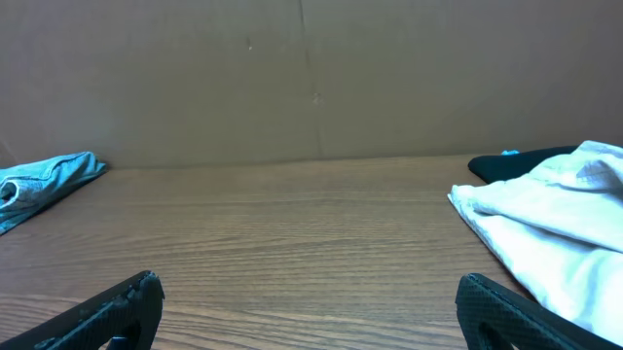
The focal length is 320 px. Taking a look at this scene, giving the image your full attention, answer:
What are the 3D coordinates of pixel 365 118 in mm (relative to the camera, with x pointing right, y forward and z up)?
(107, 594, 105)

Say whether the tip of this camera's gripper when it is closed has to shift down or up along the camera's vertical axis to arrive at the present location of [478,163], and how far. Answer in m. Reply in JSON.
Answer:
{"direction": "up", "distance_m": 0.051}

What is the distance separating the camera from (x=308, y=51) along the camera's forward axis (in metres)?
0.547

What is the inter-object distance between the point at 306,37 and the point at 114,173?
54.7 cm

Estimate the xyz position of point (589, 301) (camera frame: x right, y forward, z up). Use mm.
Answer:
(228, 254, -104)

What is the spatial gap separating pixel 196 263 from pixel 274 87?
1.129 ft

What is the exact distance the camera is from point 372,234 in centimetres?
41.2

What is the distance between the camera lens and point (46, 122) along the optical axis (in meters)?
0.725

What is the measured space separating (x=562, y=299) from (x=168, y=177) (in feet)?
2.171

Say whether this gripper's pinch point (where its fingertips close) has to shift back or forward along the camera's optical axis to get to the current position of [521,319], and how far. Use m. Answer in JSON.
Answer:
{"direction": "back", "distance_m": 0.027}

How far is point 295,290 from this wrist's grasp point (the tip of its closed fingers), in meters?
0.265

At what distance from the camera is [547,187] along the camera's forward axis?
0.408m

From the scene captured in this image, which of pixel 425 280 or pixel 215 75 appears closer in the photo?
pixel 425 280

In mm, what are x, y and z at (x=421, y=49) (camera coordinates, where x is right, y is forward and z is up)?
(187, 520, 206)

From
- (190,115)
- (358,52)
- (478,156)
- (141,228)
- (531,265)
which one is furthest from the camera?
(190,115)

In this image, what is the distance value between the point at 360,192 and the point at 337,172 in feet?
0.295

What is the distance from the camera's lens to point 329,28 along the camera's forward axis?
524 millimetres

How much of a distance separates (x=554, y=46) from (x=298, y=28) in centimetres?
40.8

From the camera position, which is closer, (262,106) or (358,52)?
(358,52)

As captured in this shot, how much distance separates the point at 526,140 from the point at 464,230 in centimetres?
29.6

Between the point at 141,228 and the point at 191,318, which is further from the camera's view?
the point at 141,228

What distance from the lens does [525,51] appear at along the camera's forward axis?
1.642 feet

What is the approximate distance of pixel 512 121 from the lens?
557 millimetres

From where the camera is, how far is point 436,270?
0.343m

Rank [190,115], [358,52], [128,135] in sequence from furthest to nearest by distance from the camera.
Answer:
[128,135]
[190,115]
[358,52]

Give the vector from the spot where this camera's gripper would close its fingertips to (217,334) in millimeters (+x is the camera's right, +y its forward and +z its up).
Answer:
(-88, 209, -122)

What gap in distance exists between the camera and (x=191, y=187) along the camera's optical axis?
24.28 inches
